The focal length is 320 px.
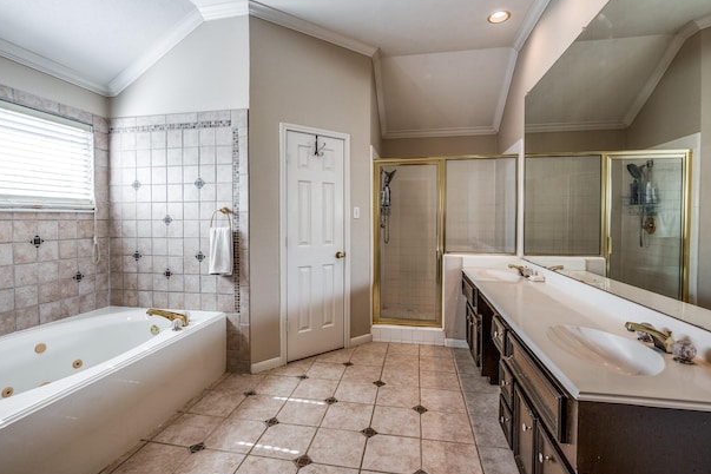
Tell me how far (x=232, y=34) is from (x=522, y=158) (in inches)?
104

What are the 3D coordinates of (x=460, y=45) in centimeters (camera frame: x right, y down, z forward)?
(99, -181, 303)

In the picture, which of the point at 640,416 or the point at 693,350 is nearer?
the point at 640,416

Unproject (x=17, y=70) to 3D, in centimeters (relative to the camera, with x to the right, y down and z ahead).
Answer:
(-232, -115, 219)

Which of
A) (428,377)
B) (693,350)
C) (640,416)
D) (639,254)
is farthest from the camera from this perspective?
(428,377)

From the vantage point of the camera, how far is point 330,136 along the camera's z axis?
2889mm

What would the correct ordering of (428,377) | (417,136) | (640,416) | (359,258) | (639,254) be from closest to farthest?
(640,416), (639,254), (428,377), (359,258), (417,136)

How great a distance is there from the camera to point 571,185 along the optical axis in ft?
6.42

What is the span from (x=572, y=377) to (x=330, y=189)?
234 cm

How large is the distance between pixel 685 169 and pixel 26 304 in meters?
3.67

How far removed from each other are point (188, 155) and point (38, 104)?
102cm

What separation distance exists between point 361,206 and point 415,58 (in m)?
1.63

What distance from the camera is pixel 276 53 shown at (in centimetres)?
260

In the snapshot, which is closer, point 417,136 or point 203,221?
point 203,221

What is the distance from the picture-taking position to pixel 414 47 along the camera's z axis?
307 cm

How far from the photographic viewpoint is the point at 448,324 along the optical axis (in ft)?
10.4

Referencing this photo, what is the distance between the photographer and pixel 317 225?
289cm

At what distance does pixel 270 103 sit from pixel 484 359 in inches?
99.5

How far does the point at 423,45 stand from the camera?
3.03 meters

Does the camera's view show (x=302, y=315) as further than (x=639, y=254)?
Yes

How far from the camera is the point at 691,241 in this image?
107 cm

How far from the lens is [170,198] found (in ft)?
8.75

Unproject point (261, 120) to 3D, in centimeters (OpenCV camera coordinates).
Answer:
(-75, -93, 256)
